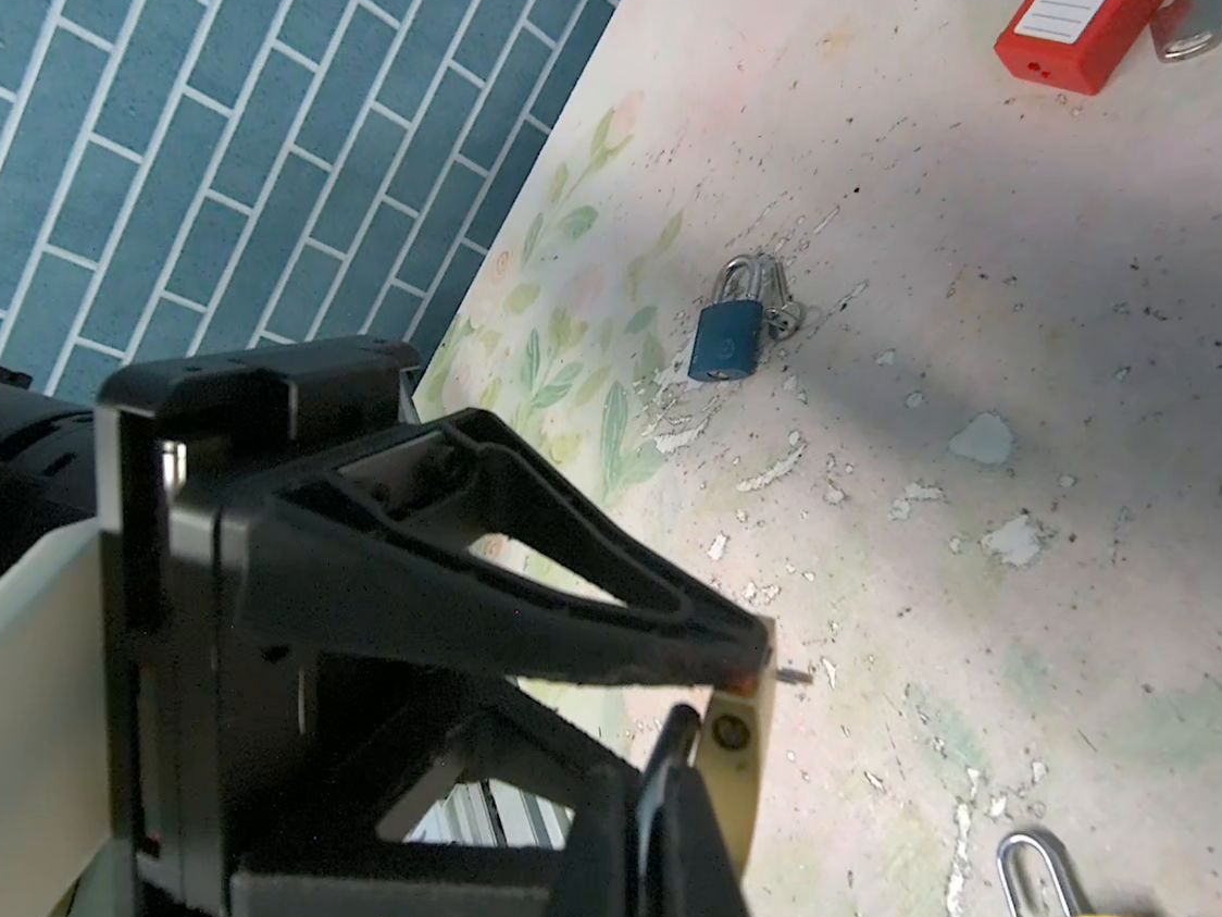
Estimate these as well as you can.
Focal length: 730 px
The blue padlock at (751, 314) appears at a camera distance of 35.5 cm.
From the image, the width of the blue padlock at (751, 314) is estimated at 3.9 cm.
